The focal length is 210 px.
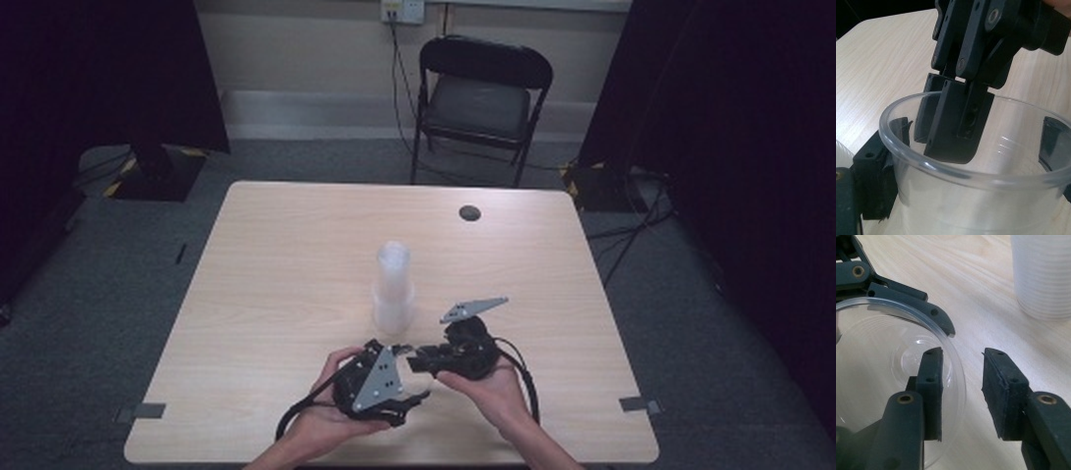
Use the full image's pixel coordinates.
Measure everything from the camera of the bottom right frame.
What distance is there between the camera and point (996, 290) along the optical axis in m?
0.216

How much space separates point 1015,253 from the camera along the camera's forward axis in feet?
0.505

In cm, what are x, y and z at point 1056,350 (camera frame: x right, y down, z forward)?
(8.1, -0.2, 17.1)

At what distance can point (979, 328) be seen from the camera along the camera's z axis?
0.202m

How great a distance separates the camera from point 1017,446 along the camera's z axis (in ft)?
0.488

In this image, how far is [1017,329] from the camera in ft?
0.621

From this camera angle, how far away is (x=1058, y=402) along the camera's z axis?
0.222 feet

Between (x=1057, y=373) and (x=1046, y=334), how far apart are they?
0.035 meters

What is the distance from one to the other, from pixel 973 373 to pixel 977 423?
4.1 cm

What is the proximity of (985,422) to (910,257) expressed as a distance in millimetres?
239

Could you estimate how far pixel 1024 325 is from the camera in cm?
18.9

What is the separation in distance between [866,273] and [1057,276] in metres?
0.122

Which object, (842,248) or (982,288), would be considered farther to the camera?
(982,288)

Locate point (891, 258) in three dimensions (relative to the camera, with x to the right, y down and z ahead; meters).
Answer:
(-0.090, -0.137, 0.304)

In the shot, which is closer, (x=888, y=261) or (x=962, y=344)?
(x=962, y=344)

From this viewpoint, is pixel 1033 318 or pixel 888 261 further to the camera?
pixel 888 261

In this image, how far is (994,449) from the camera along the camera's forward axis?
0.152 metres
